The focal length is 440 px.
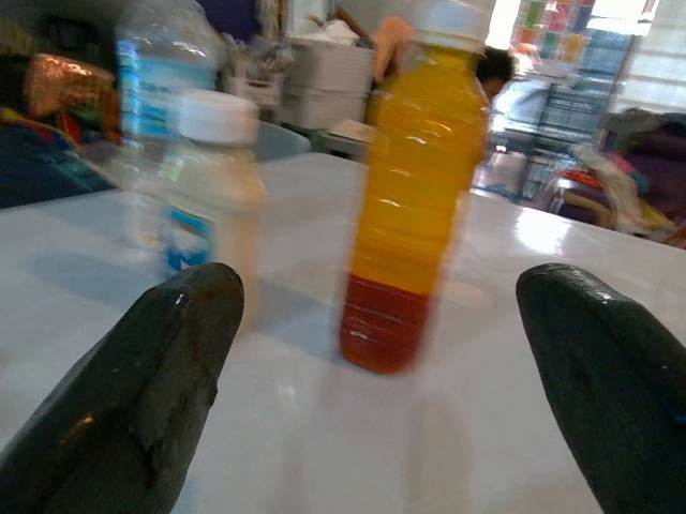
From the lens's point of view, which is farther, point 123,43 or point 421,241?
point 123,43

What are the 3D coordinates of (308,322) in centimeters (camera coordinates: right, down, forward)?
(-2.3, 4.8, 29.3)

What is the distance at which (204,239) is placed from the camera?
0.232 meters

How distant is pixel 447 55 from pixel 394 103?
0.032 m

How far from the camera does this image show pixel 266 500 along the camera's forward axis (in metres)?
0.175

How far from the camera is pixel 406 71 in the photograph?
8.20 inches

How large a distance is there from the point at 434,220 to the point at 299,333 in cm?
11.8

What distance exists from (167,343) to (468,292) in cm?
33.4

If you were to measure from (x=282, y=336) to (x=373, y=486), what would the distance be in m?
0.112

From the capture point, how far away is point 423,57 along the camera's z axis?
20.3cm

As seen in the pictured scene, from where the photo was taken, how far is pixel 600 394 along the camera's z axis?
0.231ft

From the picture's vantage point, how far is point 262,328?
28.0cm

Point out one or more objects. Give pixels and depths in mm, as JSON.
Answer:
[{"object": "small white bottle", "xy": [214, 205], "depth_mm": 226}, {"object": "orange juice bottle", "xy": [413, 198], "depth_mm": 217}]

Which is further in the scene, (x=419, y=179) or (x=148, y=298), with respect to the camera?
(x=419, y=179)

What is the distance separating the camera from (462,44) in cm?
19.7

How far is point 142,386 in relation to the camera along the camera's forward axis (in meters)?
0.058

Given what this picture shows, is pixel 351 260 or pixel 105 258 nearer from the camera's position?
pixel 351 260

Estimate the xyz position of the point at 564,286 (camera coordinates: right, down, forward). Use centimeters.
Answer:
(4.3, 0.7, 8.4)
